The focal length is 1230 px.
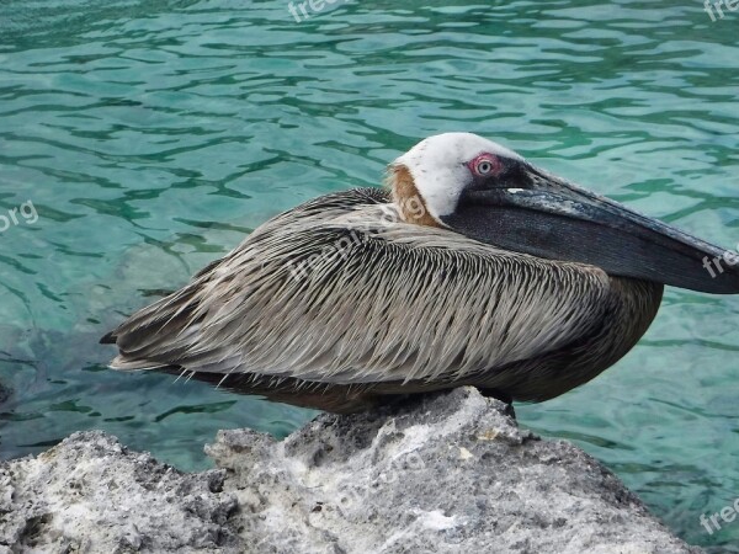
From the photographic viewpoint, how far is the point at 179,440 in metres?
5.30

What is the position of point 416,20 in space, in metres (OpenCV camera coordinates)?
(0.39, -2.13, 10.18)

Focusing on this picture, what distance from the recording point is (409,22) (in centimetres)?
1011

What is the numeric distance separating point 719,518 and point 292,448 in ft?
6.55

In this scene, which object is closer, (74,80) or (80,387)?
(80,387)

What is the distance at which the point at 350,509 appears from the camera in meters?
3.09

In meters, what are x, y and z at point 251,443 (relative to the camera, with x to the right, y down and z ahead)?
(-0.34, 0.48, 3.58)

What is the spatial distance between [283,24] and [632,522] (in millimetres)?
7894

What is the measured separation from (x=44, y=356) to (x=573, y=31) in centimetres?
542

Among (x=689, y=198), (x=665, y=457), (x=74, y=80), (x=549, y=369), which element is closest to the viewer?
(x=549, y=369)

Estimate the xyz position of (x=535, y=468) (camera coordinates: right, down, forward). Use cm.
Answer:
(42, 48, 308)

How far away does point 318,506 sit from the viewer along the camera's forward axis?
3186mm

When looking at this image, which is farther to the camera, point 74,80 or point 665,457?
point 74,80

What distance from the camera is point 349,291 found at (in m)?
3.68

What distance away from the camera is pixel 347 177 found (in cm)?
742

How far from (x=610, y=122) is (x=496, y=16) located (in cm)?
238

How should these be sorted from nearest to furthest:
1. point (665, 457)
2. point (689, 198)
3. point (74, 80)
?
point (665, 457)
point (689, 198)
point (74, 80)

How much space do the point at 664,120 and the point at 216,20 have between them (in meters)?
4.12

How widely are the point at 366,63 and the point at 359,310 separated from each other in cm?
580

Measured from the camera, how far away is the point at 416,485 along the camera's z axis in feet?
10.00

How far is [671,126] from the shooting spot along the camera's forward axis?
8.00 meters

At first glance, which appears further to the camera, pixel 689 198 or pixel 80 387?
pixel 689 198

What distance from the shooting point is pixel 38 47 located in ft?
32.4
